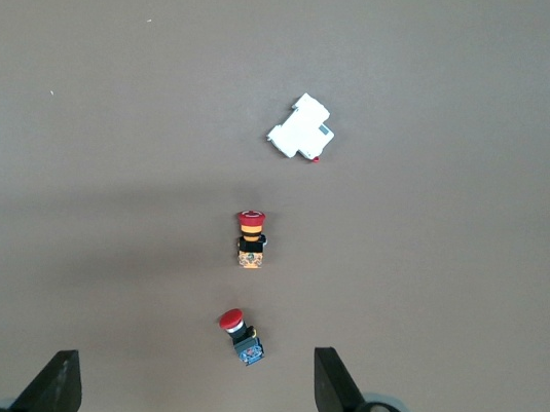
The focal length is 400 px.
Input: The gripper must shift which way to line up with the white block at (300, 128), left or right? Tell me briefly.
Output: Right, no doubt.
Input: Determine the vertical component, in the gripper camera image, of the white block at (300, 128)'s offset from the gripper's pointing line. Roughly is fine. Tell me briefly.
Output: 13 cm up in the wrist view.
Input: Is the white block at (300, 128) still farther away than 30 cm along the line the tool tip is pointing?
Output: yes
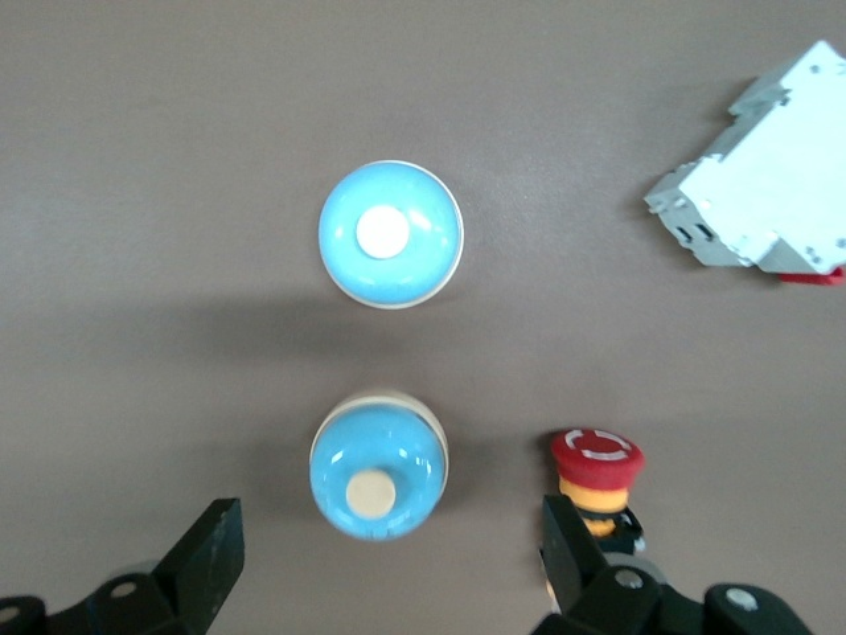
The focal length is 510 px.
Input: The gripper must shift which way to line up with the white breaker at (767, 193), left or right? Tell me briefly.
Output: Right, no doubt.
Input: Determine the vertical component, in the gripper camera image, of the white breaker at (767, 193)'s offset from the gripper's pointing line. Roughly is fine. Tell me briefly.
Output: 10 cm up in the wrist view.
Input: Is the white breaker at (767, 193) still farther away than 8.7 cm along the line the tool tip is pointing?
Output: no
